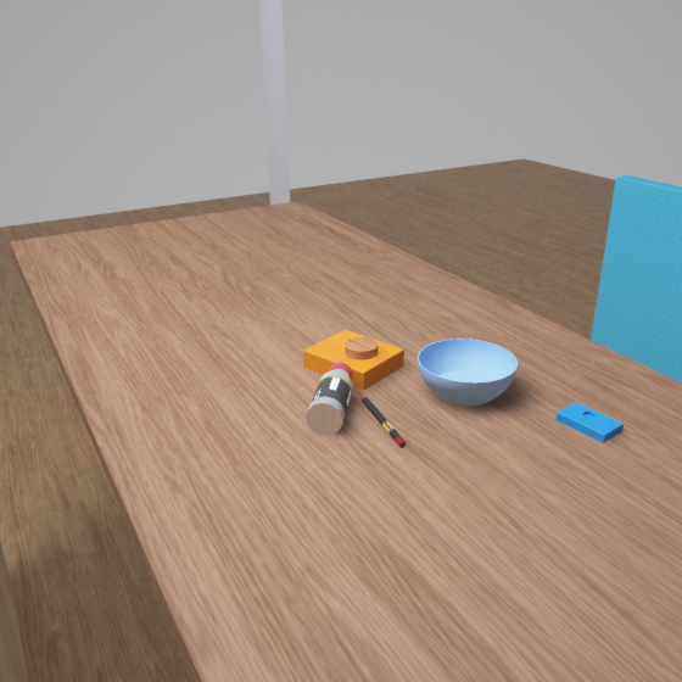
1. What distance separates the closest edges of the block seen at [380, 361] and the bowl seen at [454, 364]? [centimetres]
4 cm
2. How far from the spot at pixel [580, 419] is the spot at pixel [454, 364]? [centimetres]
18 cm
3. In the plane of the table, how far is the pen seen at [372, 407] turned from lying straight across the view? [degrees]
69 deg
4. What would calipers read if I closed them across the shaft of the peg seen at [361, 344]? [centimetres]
4 cm
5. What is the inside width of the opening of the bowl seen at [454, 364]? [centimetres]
12 cm
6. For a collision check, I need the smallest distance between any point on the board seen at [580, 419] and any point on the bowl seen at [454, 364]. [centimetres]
6 cm
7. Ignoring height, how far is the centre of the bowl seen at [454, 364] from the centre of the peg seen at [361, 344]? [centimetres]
14 cm
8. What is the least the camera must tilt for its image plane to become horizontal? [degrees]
65 deg
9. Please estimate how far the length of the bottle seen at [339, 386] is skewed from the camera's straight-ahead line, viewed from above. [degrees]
10 deg
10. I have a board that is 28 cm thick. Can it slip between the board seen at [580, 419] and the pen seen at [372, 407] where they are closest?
no
